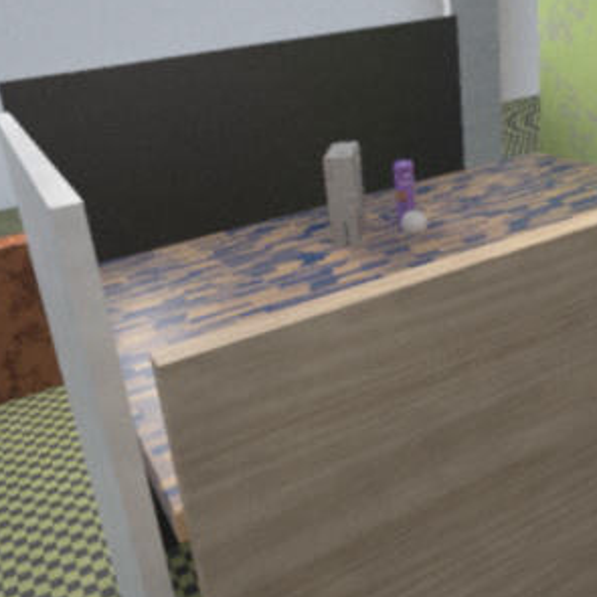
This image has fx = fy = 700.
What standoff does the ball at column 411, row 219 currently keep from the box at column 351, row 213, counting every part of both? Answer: ~6.2cm
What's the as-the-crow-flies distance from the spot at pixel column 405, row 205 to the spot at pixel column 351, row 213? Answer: ~9.6cm
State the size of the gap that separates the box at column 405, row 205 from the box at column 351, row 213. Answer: ~5.6cm
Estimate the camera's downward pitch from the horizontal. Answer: ~23°
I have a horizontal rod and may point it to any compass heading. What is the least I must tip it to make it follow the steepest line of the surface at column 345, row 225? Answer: ~90°
